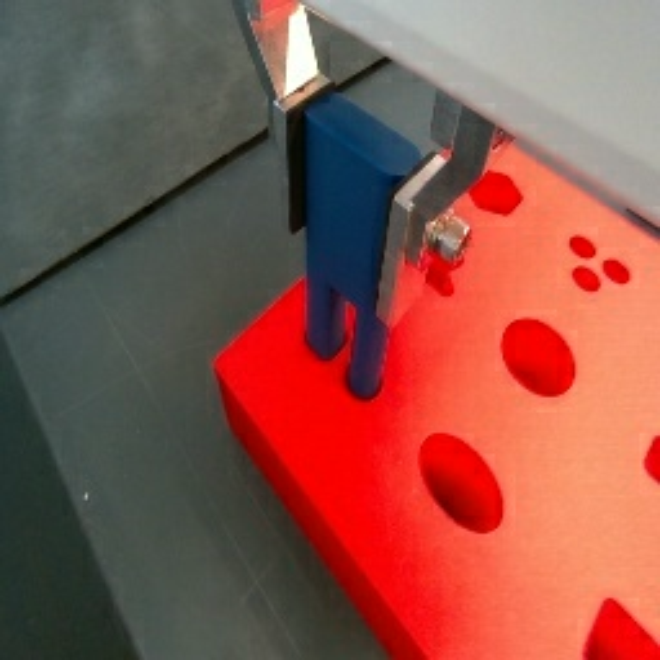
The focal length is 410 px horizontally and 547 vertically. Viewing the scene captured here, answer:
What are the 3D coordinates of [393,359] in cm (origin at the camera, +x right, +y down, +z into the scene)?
(3.4, 1.0, 19.2)

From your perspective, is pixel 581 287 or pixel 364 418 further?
pixel 581 287

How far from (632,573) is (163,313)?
0.259 metres

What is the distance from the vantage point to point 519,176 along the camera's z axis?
0.262 meters

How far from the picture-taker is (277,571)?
0.632 feet

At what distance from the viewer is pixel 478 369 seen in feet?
0.626

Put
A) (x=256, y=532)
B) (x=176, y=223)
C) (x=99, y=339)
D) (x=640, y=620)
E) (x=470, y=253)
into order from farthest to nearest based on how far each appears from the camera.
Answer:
(x=176, y=223), (x=99, y=339), (x=470, y=253), (x=256, y=532), (x=640, y=620)

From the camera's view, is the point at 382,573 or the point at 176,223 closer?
the point at 382,573

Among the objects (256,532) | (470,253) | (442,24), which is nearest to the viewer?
(442,24)

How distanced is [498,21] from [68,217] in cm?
29.2

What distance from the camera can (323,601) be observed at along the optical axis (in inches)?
7.35

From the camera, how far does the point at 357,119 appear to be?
12.5 cm

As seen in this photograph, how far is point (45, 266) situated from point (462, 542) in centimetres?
28.1

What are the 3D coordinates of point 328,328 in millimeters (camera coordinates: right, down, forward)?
(3, -1, 176)

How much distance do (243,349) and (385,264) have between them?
9.2 cm

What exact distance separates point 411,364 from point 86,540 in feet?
0.559

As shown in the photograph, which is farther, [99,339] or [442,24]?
[99,339]

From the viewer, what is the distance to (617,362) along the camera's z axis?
19.6cm

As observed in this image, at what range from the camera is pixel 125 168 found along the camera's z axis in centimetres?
29.3

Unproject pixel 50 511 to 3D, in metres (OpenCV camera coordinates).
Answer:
(-0.137, 0.068, 0.201)

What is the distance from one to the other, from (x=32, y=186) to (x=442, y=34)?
28.8cm

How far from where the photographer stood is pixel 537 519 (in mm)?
159

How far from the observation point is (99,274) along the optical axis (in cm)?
27.6
